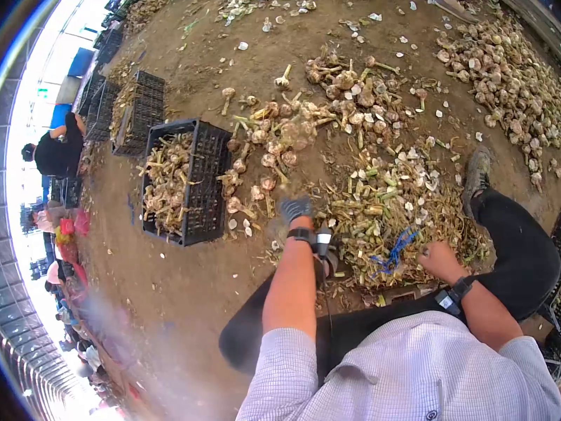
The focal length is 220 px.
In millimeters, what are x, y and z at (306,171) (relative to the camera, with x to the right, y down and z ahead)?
(84, -129, 708)

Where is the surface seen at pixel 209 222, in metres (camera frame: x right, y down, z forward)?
(-0.270, 0.045, 0.785)

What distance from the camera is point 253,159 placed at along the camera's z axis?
0.768 m

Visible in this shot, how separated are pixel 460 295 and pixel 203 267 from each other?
0.957 metres

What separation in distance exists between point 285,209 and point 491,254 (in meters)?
0.744

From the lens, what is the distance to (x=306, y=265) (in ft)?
1.399

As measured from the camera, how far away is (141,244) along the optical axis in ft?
3.504

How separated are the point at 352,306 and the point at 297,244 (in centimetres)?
42.2

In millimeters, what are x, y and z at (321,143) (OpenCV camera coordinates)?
(132, -223, 683)

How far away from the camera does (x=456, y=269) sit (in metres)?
0.329

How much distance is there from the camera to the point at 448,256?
357 mm

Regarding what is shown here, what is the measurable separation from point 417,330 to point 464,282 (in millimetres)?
157

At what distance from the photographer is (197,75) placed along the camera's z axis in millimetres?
846

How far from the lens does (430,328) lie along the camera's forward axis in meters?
0.251

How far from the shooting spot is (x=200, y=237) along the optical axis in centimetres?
74.7

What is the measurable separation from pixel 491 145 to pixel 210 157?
101.3 centimetres

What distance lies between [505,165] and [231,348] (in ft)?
3.277

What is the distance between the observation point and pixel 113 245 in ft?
3.979
